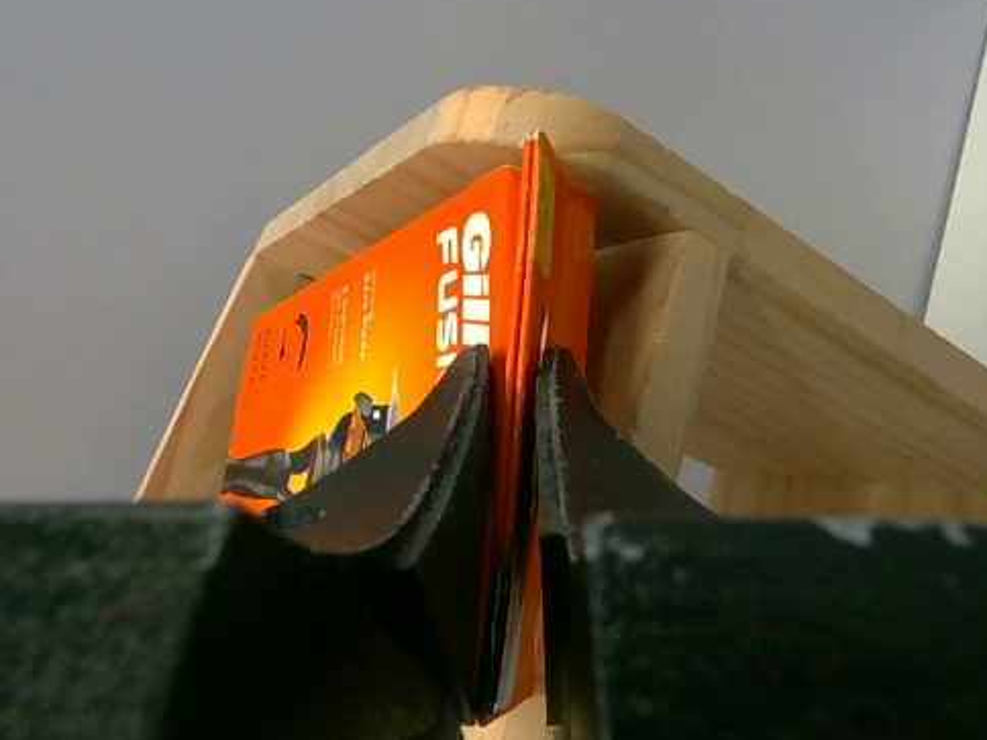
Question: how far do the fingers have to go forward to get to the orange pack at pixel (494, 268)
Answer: I'd say 14 mm.

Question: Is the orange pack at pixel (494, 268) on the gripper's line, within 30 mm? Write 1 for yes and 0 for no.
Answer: 1

